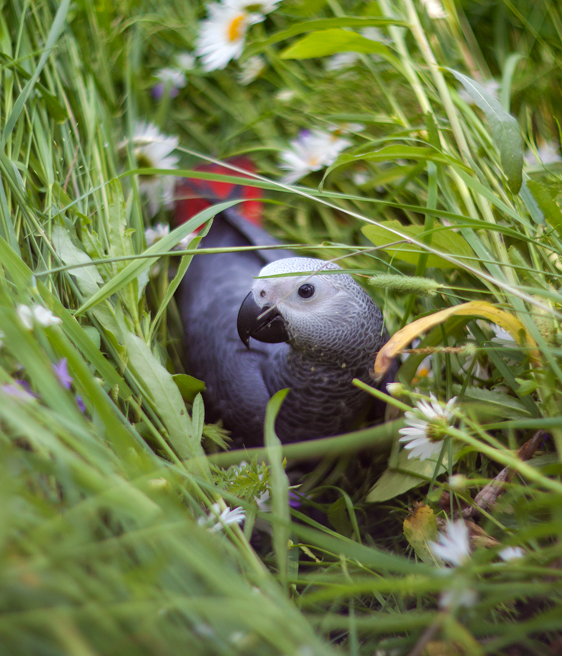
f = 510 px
How far from the camera would you say the yellow wilted leaf seen at (440, 319) is in inches? Number only.
Answer: 9.0
Which has the larger distance to the camera, the broad green leaf seen at (277, 484) or the african grey parrot?
Answer: african grey parrot
Depth reading at point (85, 174) in inches? Number only.
Answer: 12.8
What's the distance to point (55, 557) from the camera position in inches? Number only.
Answer: 5.4
depth of point (356, 98)
(in inches) Number only.
Answer: 15.1
What's the camera's distance to point (348, 348) in inches? Number only.
Answer: 10.4
How far would I have to move to get from the yellow wilted leaf seen at (440, 319) to point (55, 557) in a straight line in inches? Number only.
Answer: 6.8
